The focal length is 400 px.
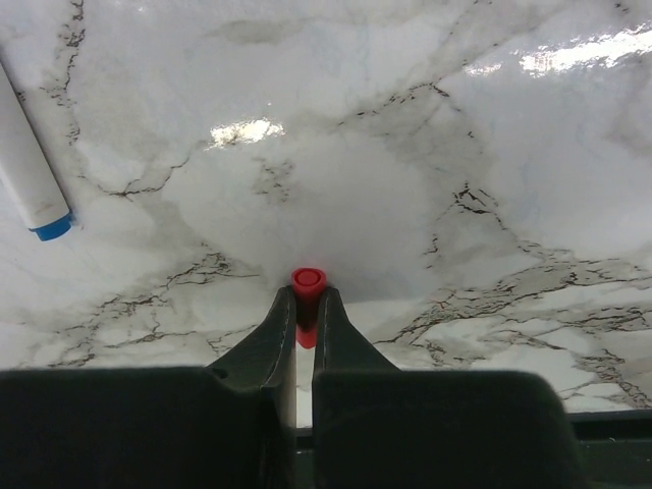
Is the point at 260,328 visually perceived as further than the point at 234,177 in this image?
No

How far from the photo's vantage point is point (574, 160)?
11.2cm

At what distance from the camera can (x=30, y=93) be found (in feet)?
0.370

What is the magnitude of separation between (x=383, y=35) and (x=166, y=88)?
2.35 inches

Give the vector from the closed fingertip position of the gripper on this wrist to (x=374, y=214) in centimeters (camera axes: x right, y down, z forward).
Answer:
(2.1, -3.0, -2.1)

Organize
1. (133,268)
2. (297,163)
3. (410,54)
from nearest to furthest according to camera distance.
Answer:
(410,54) < (297,163) < (133,268)

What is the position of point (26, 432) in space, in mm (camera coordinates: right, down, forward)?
(-24, 15, 32)

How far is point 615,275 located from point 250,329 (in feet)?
0.447

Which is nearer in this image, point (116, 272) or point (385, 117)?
point (385, 117)

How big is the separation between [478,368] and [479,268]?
0.056m

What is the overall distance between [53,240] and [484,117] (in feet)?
0.498

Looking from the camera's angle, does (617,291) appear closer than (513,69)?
No

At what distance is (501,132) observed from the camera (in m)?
0.109

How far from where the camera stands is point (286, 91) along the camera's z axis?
10.7cm

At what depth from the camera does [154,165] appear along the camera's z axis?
0.406ft

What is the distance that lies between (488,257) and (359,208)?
0.156 feet

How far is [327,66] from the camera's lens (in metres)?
0.102

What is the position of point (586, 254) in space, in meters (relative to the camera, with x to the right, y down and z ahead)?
(0.085, 0.002, 0.130)

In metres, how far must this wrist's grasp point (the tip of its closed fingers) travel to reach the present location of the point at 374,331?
0.031

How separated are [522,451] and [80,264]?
163 mm

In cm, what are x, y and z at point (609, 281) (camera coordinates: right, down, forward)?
(9.7, 1.2, 13.6)

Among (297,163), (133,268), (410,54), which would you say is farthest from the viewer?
(133,268)

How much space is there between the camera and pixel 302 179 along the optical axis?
4.82 inches

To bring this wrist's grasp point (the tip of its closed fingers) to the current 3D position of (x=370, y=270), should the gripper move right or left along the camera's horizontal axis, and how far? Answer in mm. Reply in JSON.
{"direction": "right", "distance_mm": 21}

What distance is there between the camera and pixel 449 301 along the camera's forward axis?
0.148m

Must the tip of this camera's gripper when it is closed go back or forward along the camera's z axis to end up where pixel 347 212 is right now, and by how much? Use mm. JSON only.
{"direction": "back", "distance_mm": 21}

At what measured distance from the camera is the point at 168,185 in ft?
0.419
